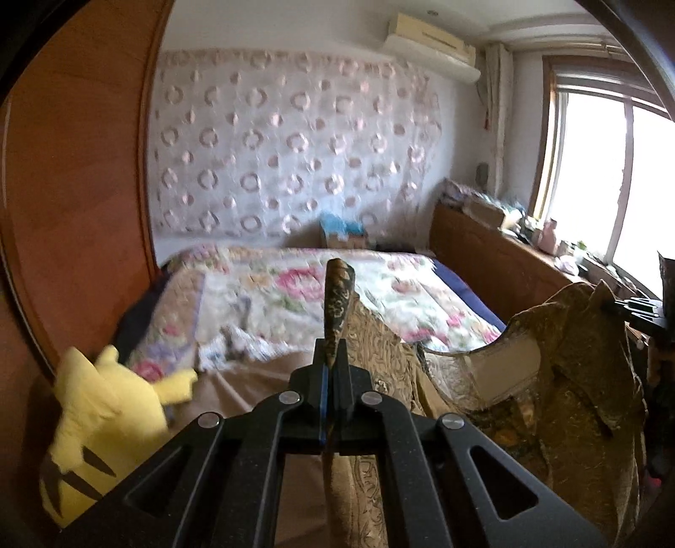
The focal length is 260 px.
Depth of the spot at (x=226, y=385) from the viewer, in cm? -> 25.8 centimetres
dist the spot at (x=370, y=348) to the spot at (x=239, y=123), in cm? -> 180.3 centimetres
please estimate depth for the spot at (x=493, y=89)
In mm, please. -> 1336 millimetres
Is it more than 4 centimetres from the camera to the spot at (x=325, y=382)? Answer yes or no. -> yes
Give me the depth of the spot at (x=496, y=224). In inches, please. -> 58.5 inches
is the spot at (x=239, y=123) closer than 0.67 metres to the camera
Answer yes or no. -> no
